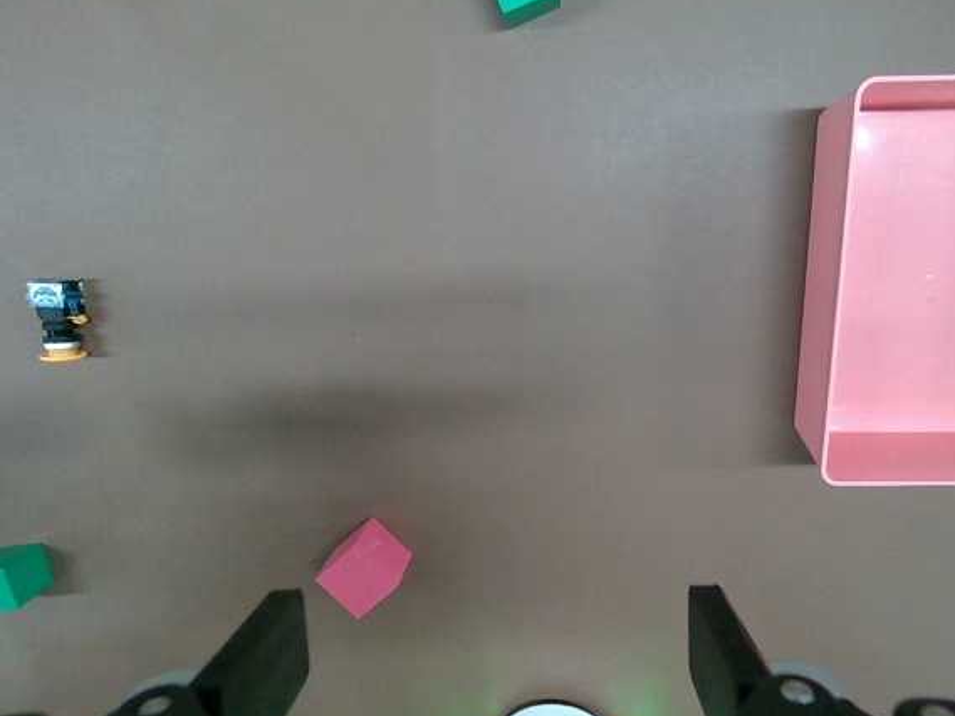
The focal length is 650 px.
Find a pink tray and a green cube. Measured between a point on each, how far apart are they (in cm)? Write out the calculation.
Pink tray: pixel (937, 361), depth ≈ 61.7 cm
Green cube: pixel (27, 575), depth ≈ 69.2 cm
Difference across the image ≈ 95.9 cm
Depth difference = 69.2 - 61.7 = 7.5 cm
Total distance = √(difference across the image² + depth difference²) = √(95.9² + 7.5²) = 96.2 cm
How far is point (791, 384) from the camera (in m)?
0.629
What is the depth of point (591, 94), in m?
0.572
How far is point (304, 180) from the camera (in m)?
0.602
